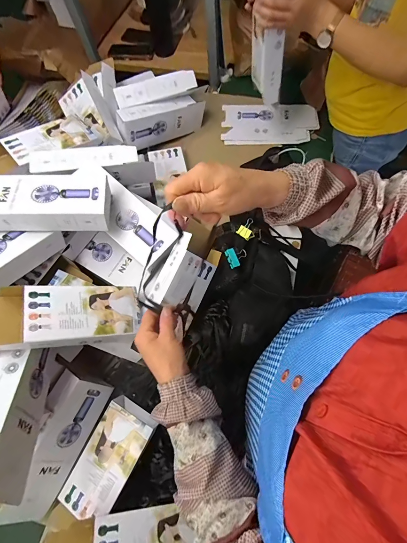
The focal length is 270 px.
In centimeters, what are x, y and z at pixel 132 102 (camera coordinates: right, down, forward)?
(-18.8, -44.5, 71.8)

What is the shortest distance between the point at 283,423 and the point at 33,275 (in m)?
0.53

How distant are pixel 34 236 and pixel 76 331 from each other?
0.20 meters

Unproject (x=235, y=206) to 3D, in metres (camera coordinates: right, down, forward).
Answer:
(0.035, -0.071, 0.298)

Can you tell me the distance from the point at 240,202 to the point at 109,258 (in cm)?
40.8

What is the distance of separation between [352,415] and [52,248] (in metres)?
0.55

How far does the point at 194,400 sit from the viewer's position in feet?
1.15

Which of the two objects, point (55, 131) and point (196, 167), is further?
point (55, 131)

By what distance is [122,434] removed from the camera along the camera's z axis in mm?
494

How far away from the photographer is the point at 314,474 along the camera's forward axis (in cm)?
21.6

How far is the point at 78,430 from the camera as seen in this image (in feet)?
1.75

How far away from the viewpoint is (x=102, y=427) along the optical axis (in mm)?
508

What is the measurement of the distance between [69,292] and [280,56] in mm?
703

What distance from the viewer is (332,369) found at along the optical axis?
0.25 meters

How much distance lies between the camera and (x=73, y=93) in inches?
28.82

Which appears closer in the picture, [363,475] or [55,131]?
[363,475]

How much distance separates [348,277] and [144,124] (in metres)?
0.75

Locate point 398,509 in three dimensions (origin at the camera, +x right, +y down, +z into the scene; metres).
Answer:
(0.116, 0.141, 0.162)

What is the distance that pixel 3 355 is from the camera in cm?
42.7

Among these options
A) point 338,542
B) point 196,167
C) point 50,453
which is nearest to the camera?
point 338,542

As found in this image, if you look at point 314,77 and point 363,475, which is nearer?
point 363,475

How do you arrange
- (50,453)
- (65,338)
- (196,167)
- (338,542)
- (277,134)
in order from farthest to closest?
1. (277,134)
2. (50,453)
3. (65,338)
4. (196,167)
5. (338,542)

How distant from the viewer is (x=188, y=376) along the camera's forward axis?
367 mm
